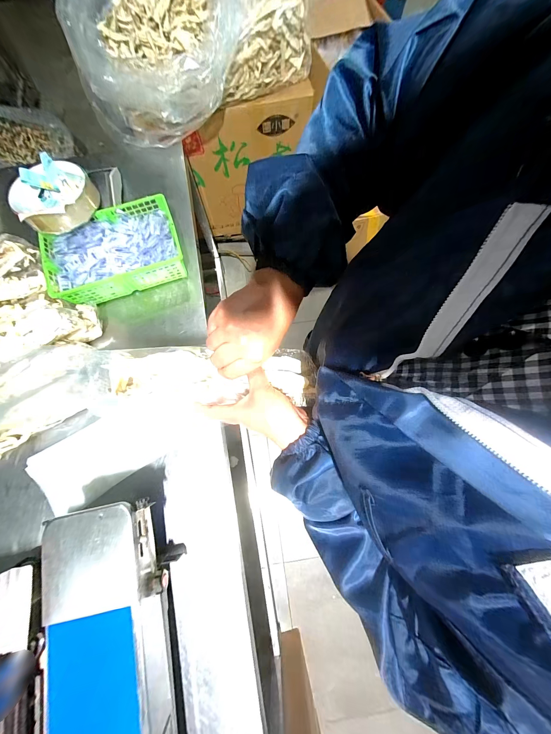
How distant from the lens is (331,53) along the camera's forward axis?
1400mm

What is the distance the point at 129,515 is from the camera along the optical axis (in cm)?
46.0

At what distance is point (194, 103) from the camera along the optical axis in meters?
0.825

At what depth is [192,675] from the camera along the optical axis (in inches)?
21.42

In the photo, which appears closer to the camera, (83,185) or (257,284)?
(257,284)

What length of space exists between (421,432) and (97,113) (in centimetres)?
141.4

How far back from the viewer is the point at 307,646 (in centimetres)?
115.2

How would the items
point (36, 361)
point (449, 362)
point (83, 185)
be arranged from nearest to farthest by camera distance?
1. point (449, 362)
2. point (36, 361)
3. point (83, 185)

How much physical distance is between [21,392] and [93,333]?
204 mm

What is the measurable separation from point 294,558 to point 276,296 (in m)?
1.439

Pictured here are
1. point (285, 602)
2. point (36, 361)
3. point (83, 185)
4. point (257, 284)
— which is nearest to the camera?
point (257, 284)

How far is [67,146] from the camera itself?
1539mm

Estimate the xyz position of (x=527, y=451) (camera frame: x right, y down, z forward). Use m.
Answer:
(0.109, 0.037, 0.113)

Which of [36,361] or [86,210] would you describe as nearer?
[36,361]

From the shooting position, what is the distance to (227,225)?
4.502 feet

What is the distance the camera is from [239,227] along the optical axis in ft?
4.599

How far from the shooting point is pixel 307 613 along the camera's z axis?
1235 millimetres

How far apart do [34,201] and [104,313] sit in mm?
322

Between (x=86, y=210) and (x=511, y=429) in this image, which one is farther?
(x=86, y=210)

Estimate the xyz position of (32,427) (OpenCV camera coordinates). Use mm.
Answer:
(-576, 145, 618)

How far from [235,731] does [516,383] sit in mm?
850

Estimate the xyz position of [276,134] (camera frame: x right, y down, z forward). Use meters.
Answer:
(0.002, -0.900, 1.008)

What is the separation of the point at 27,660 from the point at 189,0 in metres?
1.662
